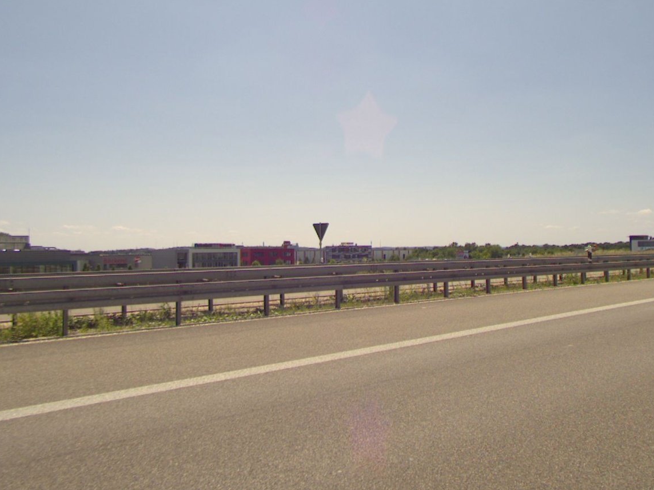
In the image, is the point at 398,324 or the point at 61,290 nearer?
the point at 61,290

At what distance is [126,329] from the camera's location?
9764 mm

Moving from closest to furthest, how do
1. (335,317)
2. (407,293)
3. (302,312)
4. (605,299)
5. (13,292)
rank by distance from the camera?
(13,292) → (335,317) → (302,312) → (605,299) → (407,293)

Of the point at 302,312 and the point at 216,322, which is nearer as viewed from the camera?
the point at 216,322

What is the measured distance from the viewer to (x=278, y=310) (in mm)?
13171

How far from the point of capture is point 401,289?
1538 centimetres

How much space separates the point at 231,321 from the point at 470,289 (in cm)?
908

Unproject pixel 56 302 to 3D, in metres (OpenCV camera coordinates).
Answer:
(-4.29, 0.88, 9.01)

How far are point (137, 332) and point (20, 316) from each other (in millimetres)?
2079

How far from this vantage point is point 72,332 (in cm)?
945

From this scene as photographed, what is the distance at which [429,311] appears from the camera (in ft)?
38.3

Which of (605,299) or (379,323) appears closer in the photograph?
(379,323)

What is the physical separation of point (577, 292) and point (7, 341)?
13909mm

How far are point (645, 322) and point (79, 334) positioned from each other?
9.52 meters

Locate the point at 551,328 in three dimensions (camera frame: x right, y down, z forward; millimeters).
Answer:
(3735, 1341, 9486)

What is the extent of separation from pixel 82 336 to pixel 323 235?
80.6 ft

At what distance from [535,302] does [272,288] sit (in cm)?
612

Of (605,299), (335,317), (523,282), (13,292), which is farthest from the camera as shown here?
(523,282)

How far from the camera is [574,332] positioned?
9.19 m

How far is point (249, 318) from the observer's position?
10650 mm

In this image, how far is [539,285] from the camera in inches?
747

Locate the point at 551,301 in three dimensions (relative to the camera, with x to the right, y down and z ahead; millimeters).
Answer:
(5384, 1296, 13643)

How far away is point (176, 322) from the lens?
10793 millimetres
